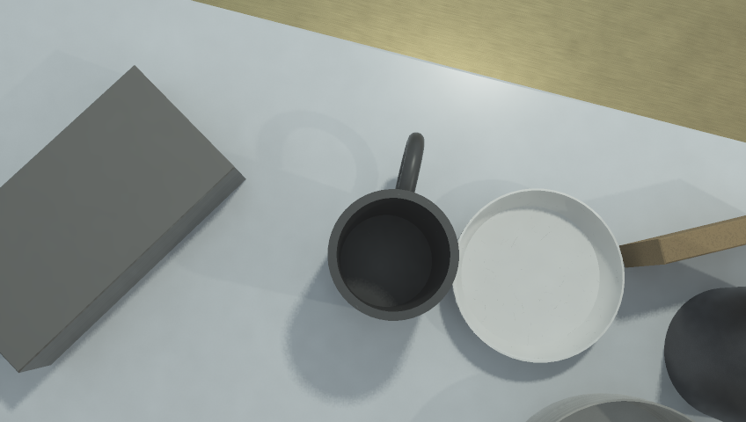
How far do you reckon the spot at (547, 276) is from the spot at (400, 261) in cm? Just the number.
9.8
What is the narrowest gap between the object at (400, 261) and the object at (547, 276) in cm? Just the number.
0.6
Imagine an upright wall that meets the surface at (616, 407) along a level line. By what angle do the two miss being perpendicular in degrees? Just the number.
0
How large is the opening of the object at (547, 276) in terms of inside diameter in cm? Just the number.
10.7
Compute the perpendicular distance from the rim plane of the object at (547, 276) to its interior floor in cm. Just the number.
2.1
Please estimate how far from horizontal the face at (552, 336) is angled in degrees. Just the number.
0
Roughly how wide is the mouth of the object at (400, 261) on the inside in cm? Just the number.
6.2
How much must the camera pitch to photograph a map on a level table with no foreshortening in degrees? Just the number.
6
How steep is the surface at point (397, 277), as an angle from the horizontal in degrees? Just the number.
0
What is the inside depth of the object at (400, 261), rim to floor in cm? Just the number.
8.4
